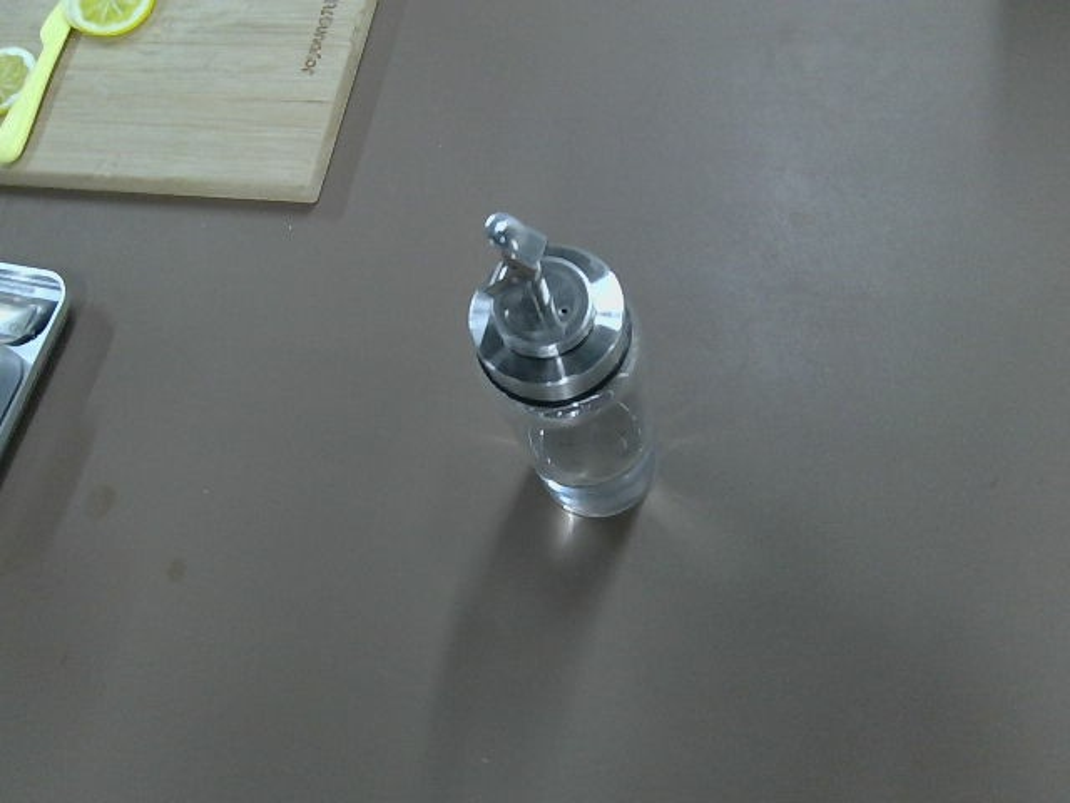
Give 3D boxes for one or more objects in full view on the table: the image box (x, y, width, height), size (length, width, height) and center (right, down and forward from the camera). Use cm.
1. glass oil dispenser bottle: [468, 214, 187, 303]; [5.6, 5.0, 20.6]; [1.6, 0.1, 30.1] cm

